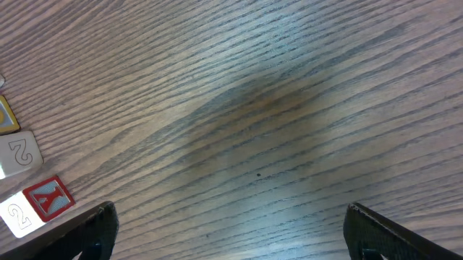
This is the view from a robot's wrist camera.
remaining end effector advance to the red-bordered block: 70mm
side shift to align with the red-bordered block: 142mm to the left
